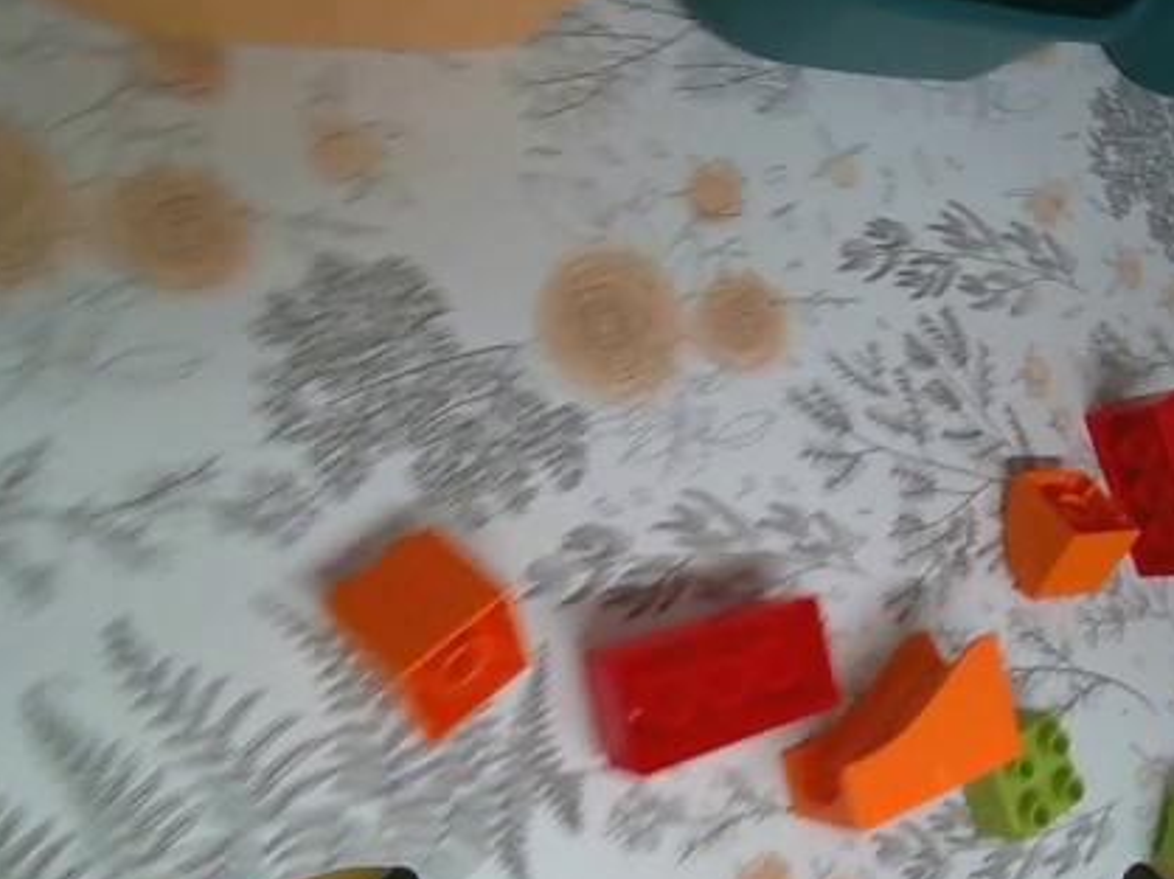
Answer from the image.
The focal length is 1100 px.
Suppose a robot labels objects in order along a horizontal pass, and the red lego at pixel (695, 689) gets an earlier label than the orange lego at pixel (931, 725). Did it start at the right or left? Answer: left
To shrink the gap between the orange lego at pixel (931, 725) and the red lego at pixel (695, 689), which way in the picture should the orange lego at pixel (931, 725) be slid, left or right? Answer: left
